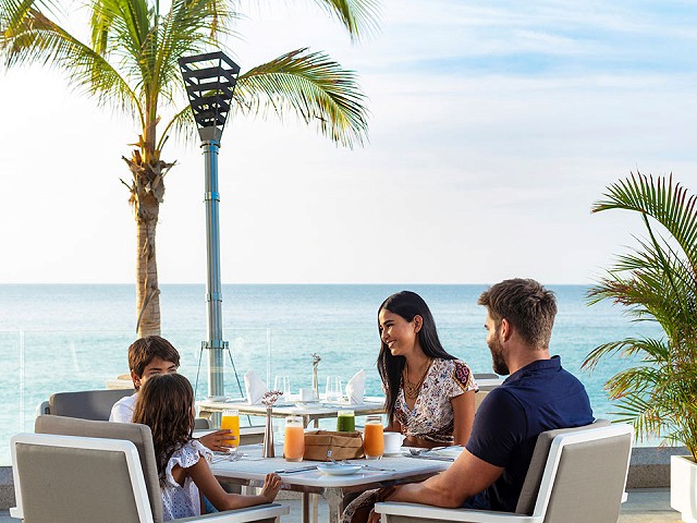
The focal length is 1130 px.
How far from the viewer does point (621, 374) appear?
19.8 feet

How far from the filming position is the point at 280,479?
11.6 ft

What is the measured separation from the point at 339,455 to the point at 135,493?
0.92m

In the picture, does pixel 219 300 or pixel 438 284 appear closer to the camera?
pixel 219 300

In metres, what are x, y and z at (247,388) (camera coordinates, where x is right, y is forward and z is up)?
(-0.56, 6.21, -0.70)

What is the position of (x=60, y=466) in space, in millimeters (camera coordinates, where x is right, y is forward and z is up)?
(-840, 3268, -599)

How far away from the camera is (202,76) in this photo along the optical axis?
713 centimetres

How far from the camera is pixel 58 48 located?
8.42 meters

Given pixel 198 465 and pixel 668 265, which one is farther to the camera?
pixel 668 265

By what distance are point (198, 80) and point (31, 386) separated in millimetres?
2352

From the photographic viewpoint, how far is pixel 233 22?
9392mm

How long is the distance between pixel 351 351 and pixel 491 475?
7588 mm

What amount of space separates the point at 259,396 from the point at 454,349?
82.1 ft

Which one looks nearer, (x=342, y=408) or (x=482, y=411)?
(x=482, y=411)

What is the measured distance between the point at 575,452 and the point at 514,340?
15.6 inches

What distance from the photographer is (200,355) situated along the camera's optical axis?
7.94m

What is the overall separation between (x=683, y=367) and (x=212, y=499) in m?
3.22

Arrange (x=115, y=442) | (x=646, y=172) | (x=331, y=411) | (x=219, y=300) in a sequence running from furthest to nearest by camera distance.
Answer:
(x=646, y=172)
(x=219, y=300)
(x=331, y=411)
(x=115, y=442)

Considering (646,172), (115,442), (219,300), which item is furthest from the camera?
(646,172)

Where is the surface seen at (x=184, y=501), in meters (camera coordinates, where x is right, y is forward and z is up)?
(-0.51, 3.53, -0.75)

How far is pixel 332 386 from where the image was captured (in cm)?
635

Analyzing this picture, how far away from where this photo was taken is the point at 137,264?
897 centimetres

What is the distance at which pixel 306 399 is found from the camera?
6187mm
